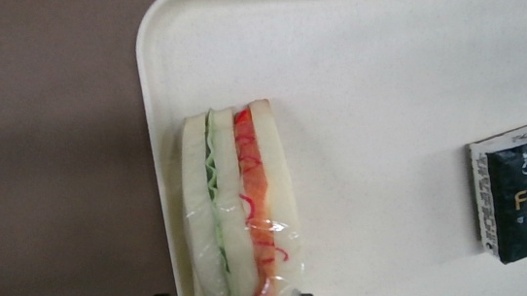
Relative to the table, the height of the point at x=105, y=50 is 0.000 meters.
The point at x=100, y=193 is 0.000 meters above the table.
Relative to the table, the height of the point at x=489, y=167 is 0.021 meters.
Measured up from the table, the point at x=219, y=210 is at 0.061 meters.
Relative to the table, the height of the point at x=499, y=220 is 0.023 meters.
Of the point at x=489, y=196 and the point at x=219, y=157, the point at x=489, y=196 is lower.
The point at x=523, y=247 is 0.027 meters above the table.
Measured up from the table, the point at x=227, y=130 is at 0.027 meters.
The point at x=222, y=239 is 0.067 meters above the table.
